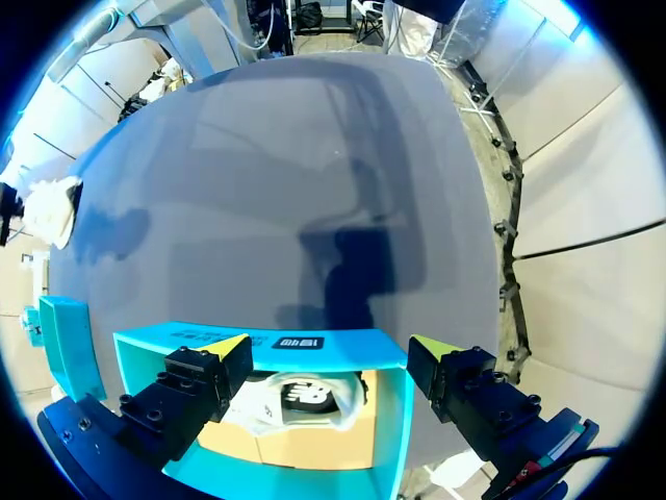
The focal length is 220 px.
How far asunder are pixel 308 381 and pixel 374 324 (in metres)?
0.136

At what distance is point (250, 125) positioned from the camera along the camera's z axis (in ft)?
1.181

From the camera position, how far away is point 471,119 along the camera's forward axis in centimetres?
123.2

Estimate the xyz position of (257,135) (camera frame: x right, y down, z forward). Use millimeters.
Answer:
(-139, -224, 356)

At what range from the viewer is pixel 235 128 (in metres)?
0.360

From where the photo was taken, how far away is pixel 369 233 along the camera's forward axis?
0.328m

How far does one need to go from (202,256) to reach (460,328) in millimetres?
448

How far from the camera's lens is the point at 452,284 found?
31.5 cm

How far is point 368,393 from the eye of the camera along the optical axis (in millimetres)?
290

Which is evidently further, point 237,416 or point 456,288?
point 456,288

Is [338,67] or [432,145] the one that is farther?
[338,67]

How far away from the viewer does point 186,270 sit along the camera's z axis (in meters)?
0.324

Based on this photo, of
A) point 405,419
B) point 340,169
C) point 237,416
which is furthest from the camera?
point 340,169

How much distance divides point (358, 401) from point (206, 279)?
29.0 cm

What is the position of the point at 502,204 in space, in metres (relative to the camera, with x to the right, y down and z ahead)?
(1.156, -0.340, 1.132)

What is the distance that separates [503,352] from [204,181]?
1683 mm

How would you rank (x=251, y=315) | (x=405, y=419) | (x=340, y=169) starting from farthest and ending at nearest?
(x=340, y=169) → (x=251, y=315) → (x=405, y=419)

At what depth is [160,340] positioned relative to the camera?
19.6 centimetres

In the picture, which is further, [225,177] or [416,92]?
[416,92]

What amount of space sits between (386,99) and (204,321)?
547mm

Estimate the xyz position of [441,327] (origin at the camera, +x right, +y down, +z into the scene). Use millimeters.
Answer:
(176, 116, 306)

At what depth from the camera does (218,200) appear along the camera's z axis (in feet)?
1.112
